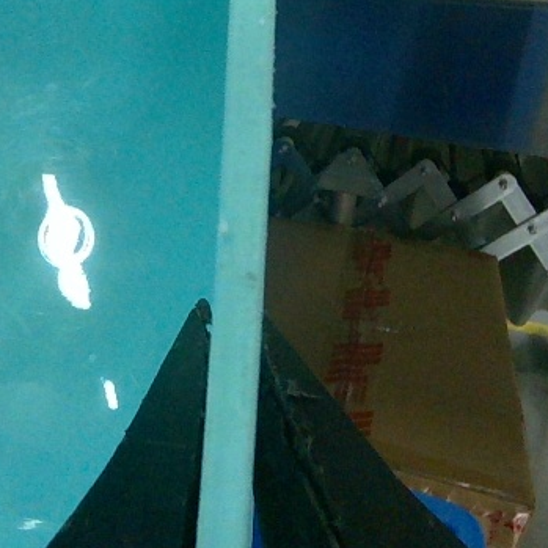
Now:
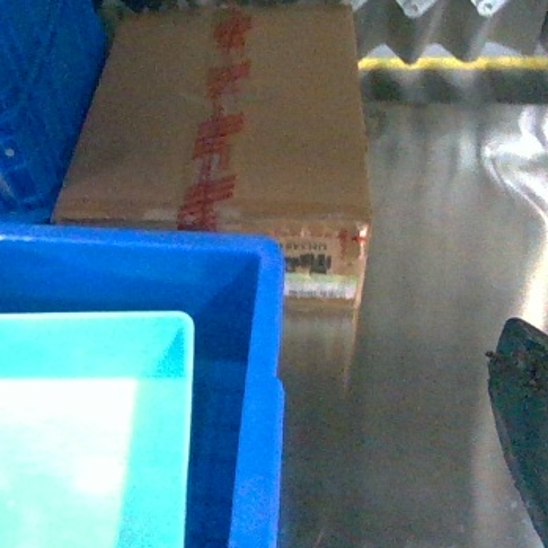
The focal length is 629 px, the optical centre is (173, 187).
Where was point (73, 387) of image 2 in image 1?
out of view
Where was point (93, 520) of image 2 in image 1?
out of view
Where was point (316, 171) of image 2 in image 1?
[464, 431]
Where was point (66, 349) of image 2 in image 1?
out of view
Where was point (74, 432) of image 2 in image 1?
out of view
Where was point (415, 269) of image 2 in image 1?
out of view
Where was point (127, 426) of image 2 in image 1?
out of view
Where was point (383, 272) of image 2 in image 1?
out of view
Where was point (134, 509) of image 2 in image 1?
out of view
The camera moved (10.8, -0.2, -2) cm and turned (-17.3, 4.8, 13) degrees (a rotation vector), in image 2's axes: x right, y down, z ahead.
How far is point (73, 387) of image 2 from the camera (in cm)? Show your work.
Same point in image 1: out of view, so can't triangulate
Depth ≈ 58.3 cm
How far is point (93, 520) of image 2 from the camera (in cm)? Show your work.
Same point in image 1: out of view, so can't triangulate
Depth ≈ 50.7 cm
